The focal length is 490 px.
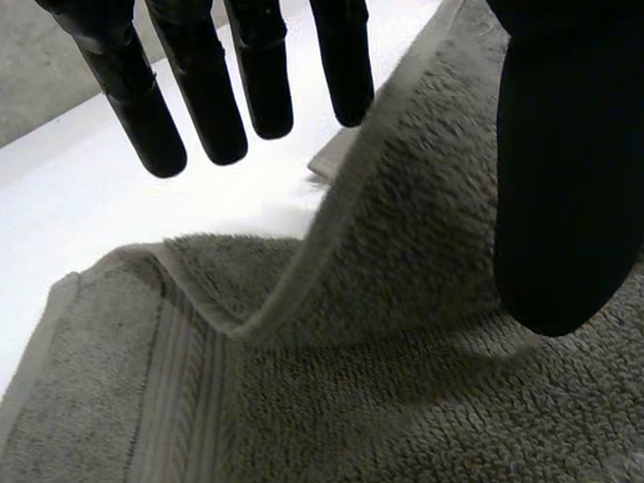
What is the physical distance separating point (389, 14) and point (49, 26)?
0.399 meters

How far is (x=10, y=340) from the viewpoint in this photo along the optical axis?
0.247 meters

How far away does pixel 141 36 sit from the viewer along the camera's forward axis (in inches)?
25.78

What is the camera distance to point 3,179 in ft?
1.513

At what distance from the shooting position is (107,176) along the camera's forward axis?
37.5cm

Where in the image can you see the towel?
(355, 435)

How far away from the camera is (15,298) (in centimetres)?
27.4

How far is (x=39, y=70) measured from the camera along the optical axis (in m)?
0.587

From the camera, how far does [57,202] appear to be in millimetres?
367

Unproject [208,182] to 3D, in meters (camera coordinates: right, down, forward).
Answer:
(-0.073, -0.038, 0.318)

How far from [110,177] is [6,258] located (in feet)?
0.297

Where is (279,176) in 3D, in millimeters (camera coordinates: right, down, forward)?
(-26, -40, 300)

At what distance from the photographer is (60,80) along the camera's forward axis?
605 millimetres
